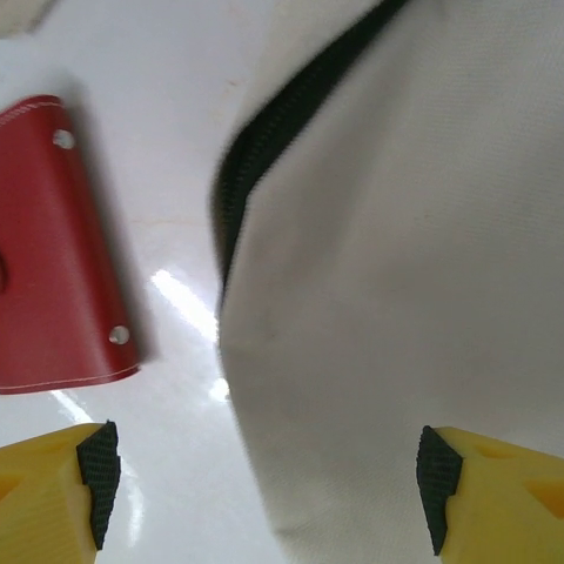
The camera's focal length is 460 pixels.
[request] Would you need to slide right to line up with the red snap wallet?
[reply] no
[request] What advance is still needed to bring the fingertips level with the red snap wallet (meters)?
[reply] 0.087 m
